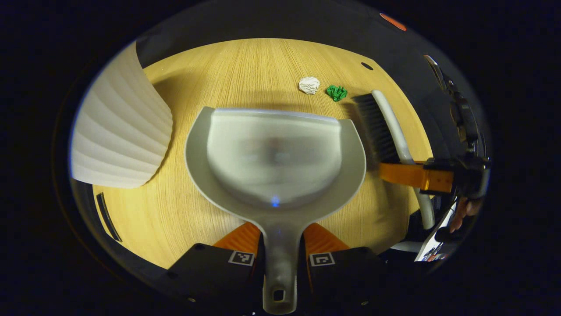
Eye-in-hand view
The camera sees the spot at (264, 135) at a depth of 6.5 inches.
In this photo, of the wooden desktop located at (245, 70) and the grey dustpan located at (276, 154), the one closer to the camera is the grey dustpan.
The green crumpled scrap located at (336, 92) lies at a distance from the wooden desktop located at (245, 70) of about 8.2 inches.
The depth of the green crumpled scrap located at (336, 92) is 9.3 inches.
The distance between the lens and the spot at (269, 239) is 3.6 inches.
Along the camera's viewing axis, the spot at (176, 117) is 7.9 inches out.
